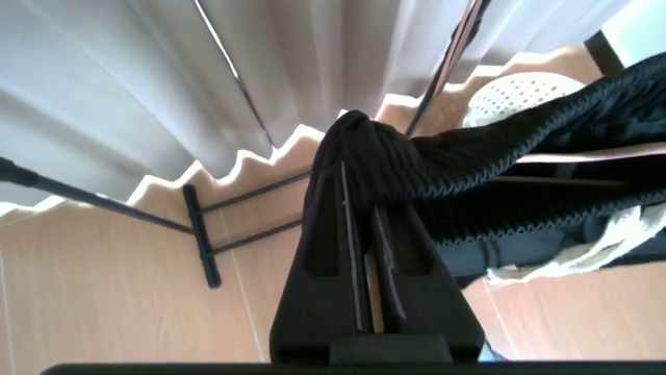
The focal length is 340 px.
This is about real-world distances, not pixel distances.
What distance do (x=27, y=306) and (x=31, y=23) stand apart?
44.48 inches

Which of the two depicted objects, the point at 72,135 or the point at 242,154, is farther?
the point at 242,154

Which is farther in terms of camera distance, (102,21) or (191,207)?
(191,207)

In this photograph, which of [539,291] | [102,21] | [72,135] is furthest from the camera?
[539,291]

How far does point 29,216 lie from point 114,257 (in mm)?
400

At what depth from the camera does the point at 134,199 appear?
1337mm

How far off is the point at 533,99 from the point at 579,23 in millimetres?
380

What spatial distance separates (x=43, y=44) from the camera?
0.61 m

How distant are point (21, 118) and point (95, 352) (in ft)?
2.77

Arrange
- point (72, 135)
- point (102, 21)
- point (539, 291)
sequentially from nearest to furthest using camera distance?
1. point (102, 21)
2. point (72, 135)
3. point (539, 291)

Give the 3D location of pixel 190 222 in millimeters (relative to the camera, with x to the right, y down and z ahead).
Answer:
(-525, 133, 1309)

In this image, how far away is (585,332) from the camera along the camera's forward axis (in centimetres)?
114.9

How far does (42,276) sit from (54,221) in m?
0.21

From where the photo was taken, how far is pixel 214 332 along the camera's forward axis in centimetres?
118.2

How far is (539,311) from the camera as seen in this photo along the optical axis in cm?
117.6

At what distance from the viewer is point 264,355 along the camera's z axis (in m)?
1.15

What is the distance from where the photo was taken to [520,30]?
3.772ft

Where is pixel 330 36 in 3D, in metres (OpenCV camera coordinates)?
(0.006, -0.409, 0.926)

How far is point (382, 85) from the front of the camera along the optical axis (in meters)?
1.18

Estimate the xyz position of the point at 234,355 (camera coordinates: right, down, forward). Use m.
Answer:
(-0.315, 0.568, 1.151)

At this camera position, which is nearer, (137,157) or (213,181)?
(137,157)

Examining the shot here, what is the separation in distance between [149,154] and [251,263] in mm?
509

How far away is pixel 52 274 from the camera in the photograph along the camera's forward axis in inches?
50.02
